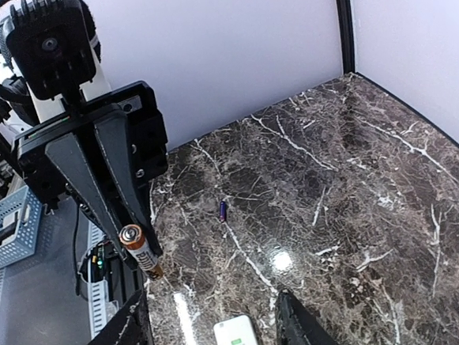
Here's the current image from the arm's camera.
If you counted objects on each side of the photo's vertical midline, which side's count, left or right, would leave out the battery seen at (133, 239)?
Right.
If columns are counted from the image's right edge, is the white remote control's column number minus the battery seen at (133, 239)'s negative or positive?
Negative.
If the battery seen at (133, 239) and the white remote control were lined up directly in front of the lens without changing how far each is from it, which would stay fully visible, the white remote control or the battery seen at (133, 239)?
The battery.
Using top-left origin pixel coordinates, which of the white remote control or the battery seen at (133, 239) has the minimum vertical coordinate?
The battery.
If the image is covered over from the top downward, is the battery seen at (133, 239) hidden before the white remote control?
Yes.
